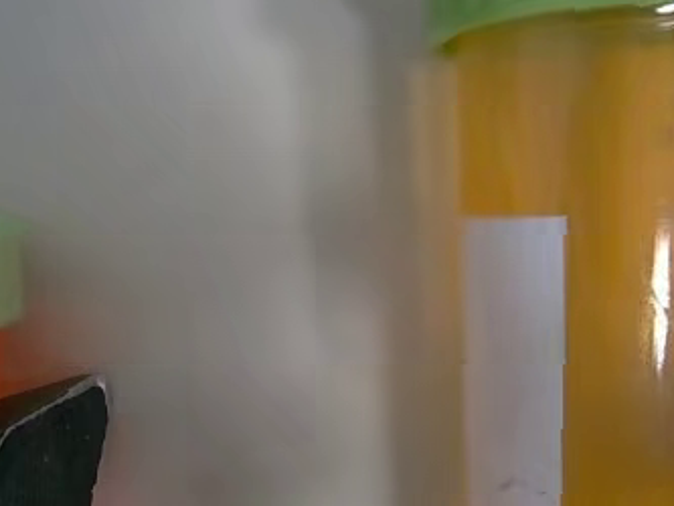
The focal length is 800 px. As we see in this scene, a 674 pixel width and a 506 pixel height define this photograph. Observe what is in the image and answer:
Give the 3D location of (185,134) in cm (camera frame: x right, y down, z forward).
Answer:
(-1.9, -1.5, 10.3)

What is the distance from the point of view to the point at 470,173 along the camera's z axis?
0.09 meters

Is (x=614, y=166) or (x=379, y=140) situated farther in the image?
(x=379, y=140)

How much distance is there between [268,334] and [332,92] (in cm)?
3.2

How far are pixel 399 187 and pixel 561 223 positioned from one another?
0.03m

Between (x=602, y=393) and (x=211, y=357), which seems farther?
(x=211, y=357)

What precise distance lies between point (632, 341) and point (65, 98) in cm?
7.3

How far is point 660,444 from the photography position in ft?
0.25

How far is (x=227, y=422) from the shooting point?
0.10m

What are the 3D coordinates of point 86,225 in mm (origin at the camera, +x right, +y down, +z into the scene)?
(-32, -3, 103)

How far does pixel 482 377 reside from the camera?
0.278ft

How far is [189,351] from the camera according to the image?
0.340 ft

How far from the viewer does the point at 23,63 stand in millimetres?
102

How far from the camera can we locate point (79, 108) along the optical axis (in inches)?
4.03

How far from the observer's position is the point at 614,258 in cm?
7.7

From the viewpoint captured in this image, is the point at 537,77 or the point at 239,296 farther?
the point at 239,296

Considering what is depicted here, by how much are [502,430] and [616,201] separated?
0.03 meters

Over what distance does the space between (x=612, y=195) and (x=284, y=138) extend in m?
0.04

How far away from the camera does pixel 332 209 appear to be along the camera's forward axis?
0.10 metres

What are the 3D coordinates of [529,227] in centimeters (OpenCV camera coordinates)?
(1.9, -0.2, 8.0)
